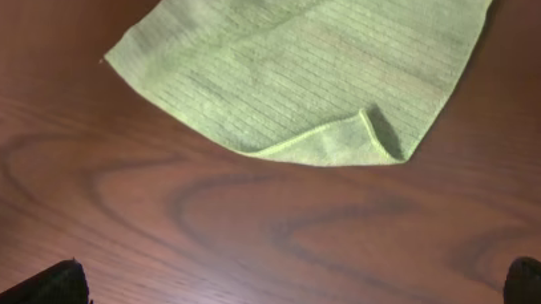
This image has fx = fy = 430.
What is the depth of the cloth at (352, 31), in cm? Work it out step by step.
True span ~ 32.6 cm
Opposite edges: (128, 31), (481, 31)
Apparent span = 481 - 128 = 353 px
Depth = focal length * true span / apparent span = 430 * 32.6 / 353 = 39.7 cm
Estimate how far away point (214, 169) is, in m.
0.372
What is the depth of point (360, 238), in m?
0.328
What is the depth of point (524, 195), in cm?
30.7
